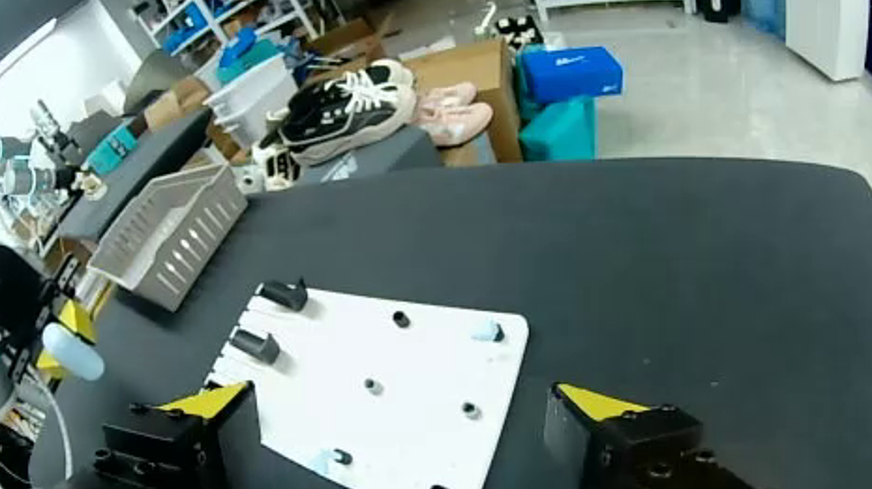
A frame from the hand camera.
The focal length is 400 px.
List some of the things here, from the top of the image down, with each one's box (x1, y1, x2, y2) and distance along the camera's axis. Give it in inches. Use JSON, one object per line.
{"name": "cardboard box", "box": [407, 39, 521, 163], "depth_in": 44.3}
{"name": "blue box", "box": [525, 47, 623, 103], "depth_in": 44.3}
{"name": "white plastic bin", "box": [204, 54, 296, 146], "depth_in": 64.7}
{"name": "black sneaker", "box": [289, 60, 414, 118], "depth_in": 32.4}
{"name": "black sneaker", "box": [279, 77, 416, 165], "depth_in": 30.5}
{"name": "cardboard box", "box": [144, 77, 210, 131], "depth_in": 79.4}
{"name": "pink shoe", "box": [420, 82, 478, 109], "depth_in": 38.4}
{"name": "blue box", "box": [519, 97, 596, 161], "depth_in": 44.0}
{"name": "pink shoe", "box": [414, 103, 493, 148], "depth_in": 34.7}
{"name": "gray plastic basket", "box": [88, 165, 246, 311], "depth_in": 26.7}

